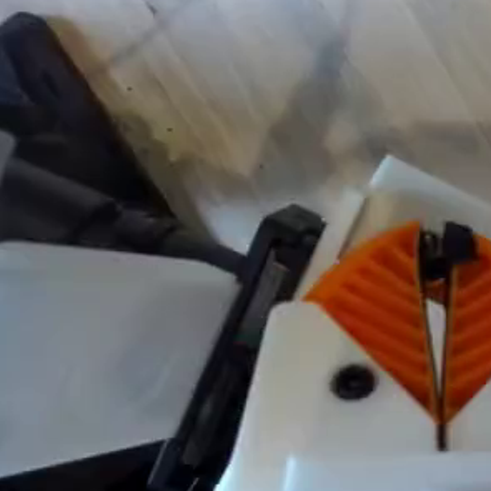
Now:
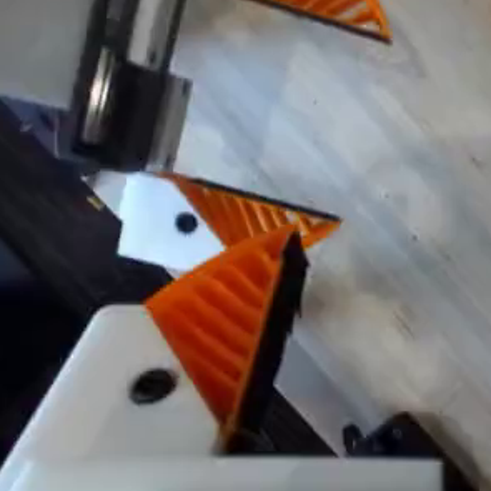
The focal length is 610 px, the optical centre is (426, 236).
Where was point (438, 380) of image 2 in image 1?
out of view
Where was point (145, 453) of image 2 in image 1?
on the gripper
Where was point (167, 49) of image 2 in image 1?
hidden
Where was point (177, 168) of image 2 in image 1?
hidden
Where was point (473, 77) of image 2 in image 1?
out of view
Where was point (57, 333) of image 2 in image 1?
hidden
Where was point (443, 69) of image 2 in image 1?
out of view
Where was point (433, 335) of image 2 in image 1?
out of view
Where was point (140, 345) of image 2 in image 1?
on the gripper
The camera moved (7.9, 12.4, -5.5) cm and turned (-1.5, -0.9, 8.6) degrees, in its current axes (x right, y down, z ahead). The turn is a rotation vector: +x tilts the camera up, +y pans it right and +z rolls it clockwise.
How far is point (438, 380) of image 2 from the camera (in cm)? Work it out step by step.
Match in image 1: out of view, so can't triangulate
Depth ≈ 48.5 cm
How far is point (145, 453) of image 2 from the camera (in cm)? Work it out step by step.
Match in image 1: it moves with the camera, so can't triangulate
Depth ≈ 12.0 cm
